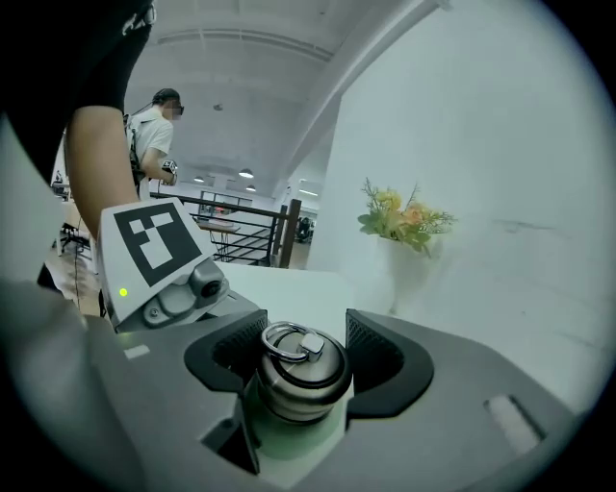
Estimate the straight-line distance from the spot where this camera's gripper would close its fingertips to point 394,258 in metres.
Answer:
0.31

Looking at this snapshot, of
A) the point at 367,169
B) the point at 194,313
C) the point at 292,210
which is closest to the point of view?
the point at 194,313

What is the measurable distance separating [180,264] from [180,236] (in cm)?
2.5

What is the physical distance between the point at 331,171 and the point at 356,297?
0.82 m

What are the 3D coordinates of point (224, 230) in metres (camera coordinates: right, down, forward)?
(-0.918, -0.124, 1.459)

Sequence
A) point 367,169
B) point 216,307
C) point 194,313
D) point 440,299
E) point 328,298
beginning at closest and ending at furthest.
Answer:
point 194,313 → point 216,307 → point 440,299 → point 328,298 → point 367,169

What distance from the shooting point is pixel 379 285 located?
325 mm

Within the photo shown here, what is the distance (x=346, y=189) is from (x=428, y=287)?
1.900ft

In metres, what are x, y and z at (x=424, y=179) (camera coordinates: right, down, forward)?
(0.322, -0.173, 0.323)

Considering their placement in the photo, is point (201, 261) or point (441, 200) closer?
point (201, 261)

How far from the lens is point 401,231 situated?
11.14 inches

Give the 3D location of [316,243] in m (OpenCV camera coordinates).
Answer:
(0.050, 0.014, 0.972)

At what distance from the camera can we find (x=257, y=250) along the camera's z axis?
7.869 ft

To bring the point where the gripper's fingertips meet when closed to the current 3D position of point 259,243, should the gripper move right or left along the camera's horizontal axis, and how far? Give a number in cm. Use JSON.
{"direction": "left", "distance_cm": 83.7}

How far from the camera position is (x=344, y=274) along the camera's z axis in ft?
2.10

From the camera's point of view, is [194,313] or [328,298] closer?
[194,313]

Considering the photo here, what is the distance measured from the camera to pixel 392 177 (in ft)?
1.43

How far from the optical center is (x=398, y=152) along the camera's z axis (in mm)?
411

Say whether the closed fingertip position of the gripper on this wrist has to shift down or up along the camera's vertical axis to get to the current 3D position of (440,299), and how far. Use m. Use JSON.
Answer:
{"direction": "down", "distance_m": 0.081}

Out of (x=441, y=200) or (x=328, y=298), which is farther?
(x=328, y=298)

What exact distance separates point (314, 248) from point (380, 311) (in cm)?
70.5

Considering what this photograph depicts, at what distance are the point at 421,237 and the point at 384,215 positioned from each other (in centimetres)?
9.8

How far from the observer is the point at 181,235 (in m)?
0.10

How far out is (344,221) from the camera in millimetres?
694

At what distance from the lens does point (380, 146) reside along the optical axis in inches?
19.60

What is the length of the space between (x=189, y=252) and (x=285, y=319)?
25.7cm

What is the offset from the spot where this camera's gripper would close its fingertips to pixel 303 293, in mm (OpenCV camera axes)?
(-8, 104, 316)
